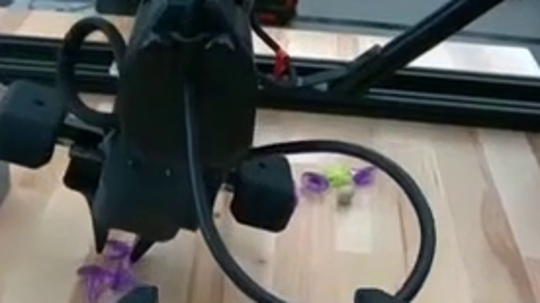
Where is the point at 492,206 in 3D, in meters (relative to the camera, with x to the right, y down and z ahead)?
(0.173, 0.044, 0.518)

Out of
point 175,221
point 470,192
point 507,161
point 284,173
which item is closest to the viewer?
point 175,221

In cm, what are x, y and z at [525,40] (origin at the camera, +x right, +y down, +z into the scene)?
(105.4, -45.7, 281.6)

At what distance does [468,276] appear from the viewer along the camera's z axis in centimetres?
45.0

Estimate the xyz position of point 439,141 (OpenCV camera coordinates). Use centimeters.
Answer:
(14.9, -0.7, 58.7)

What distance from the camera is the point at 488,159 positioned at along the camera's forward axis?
57.3cm

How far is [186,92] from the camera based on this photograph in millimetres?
258

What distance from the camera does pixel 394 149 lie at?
572mm

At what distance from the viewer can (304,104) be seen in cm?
60.7

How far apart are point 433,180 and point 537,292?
12.7 centimetres

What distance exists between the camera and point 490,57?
71.9cm

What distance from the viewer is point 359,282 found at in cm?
43.6

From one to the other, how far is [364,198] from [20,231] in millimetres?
265

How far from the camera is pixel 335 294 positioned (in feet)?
1.388

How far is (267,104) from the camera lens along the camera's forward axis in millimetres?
607

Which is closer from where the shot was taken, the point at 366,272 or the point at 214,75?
the point at 214,75

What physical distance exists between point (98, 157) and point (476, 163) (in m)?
0.341

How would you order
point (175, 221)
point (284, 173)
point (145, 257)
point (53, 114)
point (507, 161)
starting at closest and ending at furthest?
point (175, 221), point (53, 114), point (284, 173), point (145, 257), point (507, 161)

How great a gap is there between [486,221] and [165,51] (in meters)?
0.337

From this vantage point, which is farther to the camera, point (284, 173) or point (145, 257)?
point (145, 257)

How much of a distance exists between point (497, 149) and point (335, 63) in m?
0.171

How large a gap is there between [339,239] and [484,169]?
0.165 metres

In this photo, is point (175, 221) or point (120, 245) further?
point (120, 245)
